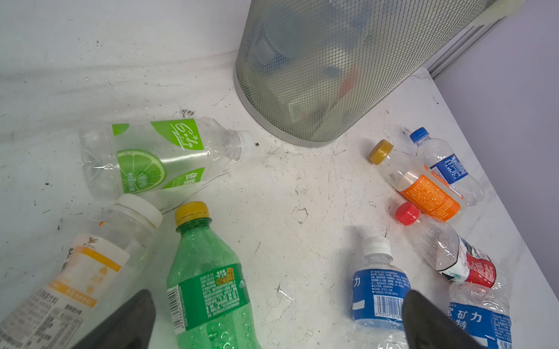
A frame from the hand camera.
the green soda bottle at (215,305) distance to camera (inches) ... 7.3
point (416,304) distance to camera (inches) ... 3.5
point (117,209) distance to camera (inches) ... 7.9
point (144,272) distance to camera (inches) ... 9.0
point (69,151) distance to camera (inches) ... 9.6
